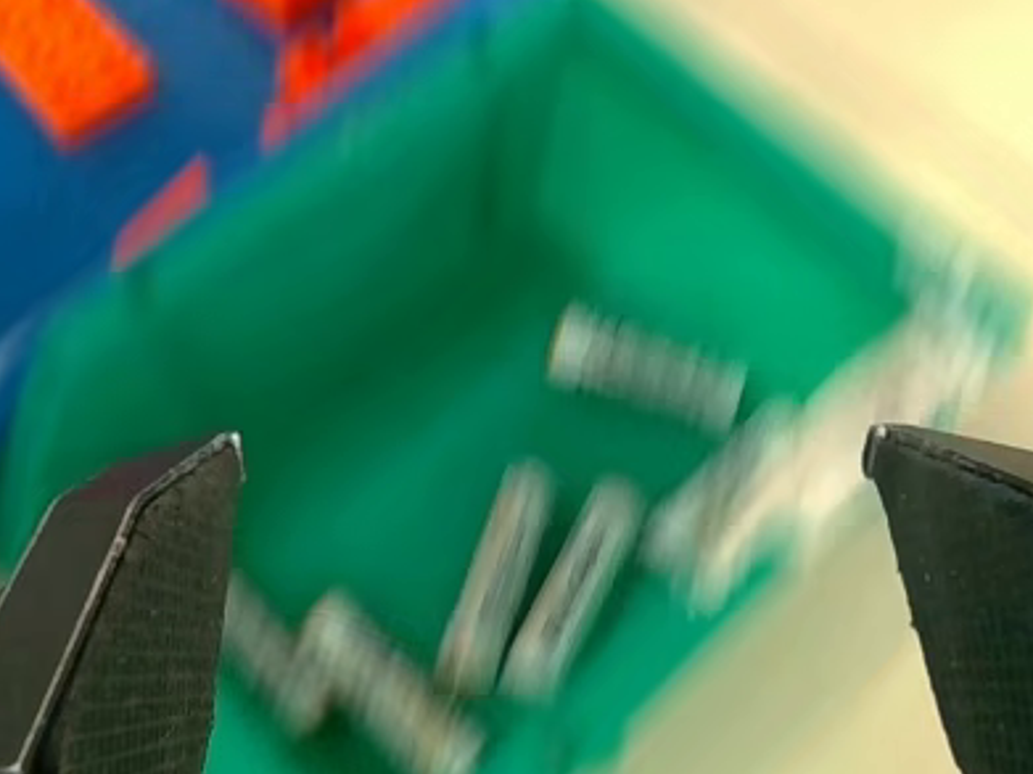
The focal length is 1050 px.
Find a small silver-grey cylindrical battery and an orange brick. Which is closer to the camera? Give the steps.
Small silver-grey cylindrical battery: pixel (492, 598), depth ≈ 22.7 cm
Orange brick: pixel (51, 40), depth ≈ 30.4 cm
Depths: 22.7 < 30.4
Answer: small silver-grey cylindrical battery
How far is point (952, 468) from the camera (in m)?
0.09
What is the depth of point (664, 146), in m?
0.23
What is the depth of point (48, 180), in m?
0.29
